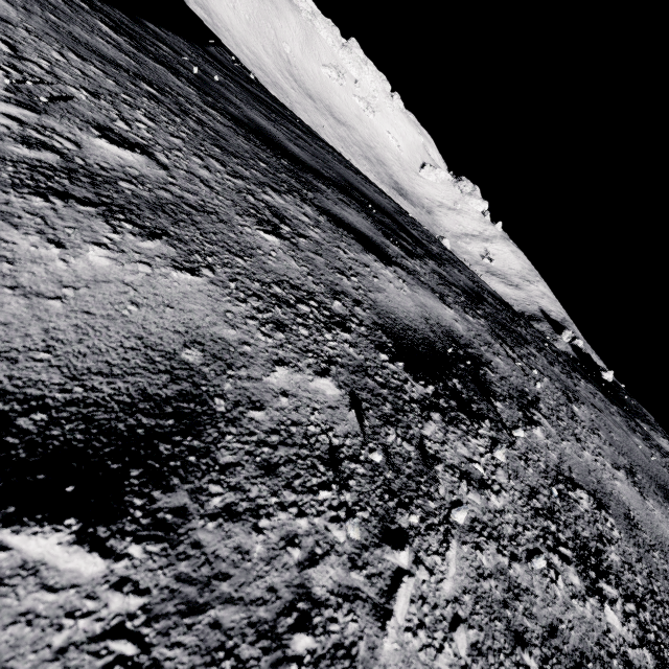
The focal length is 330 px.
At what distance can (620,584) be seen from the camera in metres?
1.34

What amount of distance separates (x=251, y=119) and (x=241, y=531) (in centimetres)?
323

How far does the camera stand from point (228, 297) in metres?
0.99

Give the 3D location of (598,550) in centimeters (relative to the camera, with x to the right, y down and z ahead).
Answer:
(112, 91, 142)

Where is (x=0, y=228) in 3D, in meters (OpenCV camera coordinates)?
(-0.70, -0.22, 0.70)

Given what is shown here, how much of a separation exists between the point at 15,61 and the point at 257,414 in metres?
1.42

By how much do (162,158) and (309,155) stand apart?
8.53 feet

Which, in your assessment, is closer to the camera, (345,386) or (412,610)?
(412,610)

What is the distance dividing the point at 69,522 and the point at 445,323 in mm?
2013

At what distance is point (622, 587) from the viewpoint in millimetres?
1336

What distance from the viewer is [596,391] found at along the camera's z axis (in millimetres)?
4594

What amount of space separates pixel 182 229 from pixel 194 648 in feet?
3.36

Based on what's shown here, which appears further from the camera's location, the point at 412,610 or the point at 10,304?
the point at 412,610

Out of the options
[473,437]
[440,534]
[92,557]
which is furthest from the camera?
[473,437]

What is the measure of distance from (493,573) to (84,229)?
4.64 feet

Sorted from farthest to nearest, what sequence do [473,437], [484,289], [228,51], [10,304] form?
[228,51] > [484,289] > [473,437] > [10,304]

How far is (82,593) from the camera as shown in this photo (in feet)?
1.47

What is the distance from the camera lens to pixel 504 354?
2.54 metres

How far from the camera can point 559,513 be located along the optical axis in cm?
141

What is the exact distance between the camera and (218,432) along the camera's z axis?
27.5 inches

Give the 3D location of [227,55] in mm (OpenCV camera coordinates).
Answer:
(-2082, -5413, 6500)

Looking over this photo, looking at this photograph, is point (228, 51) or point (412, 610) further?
point (228, 51)

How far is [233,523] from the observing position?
1.99ft
